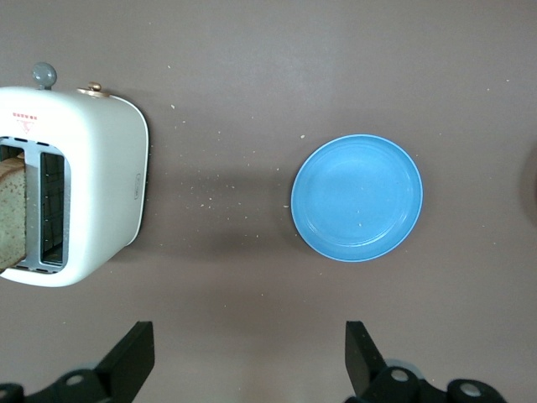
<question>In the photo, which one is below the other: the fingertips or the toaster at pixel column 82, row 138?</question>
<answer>the fingertips</answer>
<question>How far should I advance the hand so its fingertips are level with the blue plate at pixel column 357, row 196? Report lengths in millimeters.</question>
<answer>around 348 mm</answer>
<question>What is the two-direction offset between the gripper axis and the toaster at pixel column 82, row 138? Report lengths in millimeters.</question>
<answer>183 mm to the left, 116 mm up</answer>
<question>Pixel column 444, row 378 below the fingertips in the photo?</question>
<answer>yep</answer>
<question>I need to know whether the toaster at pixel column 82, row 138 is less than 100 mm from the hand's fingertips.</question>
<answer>nope</answer>
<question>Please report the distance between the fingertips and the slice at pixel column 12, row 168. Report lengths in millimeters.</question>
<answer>around 315 mm</answer>
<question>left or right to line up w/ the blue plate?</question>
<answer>right</answer>
